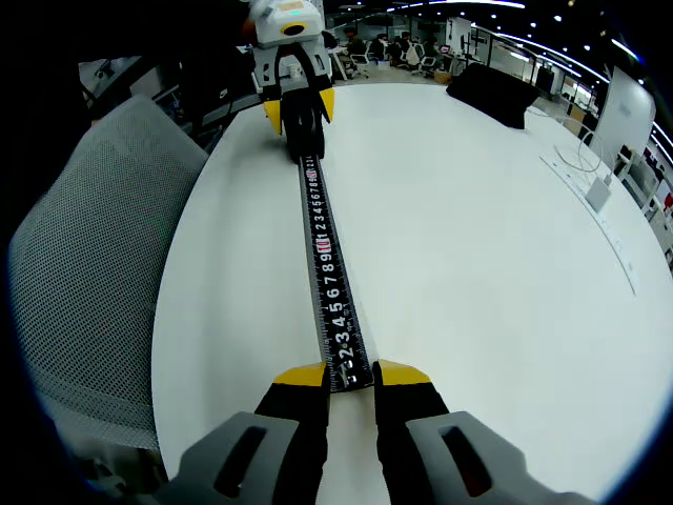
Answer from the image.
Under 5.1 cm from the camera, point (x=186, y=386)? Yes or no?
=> No
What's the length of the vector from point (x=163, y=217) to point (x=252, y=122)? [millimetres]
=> 284 mm or so.
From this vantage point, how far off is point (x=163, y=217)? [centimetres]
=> Estimated at 23.2 cm.
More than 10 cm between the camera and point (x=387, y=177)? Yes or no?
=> Yes
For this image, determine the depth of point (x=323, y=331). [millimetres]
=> Approximately 130 mm.
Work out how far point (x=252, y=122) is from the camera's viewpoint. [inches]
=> The camera is 15.1 in from point (x=252, y=122).
